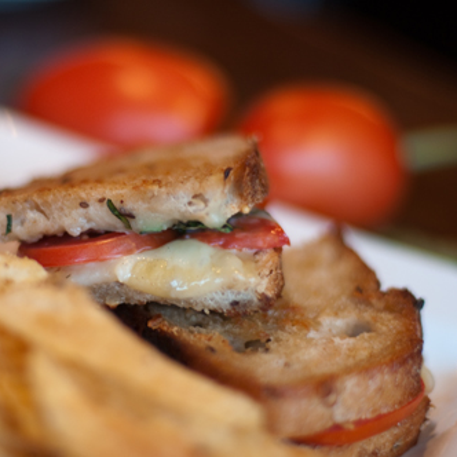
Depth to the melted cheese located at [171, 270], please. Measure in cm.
It's about 25.7 centimeters away.
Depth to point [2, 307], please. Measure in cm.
It's about 19.0 centimeters away.
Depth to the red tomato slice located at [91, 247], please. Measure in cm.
It's about 25.8 centimeters away.
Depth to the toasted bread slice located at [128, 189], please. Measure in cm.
It's about 25.5 centimeters away.
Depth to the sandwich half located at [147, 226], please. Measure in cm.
It's about 25.9 centimeters away.
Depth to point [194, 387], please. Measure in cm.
It's about 18.6 centimeters away.
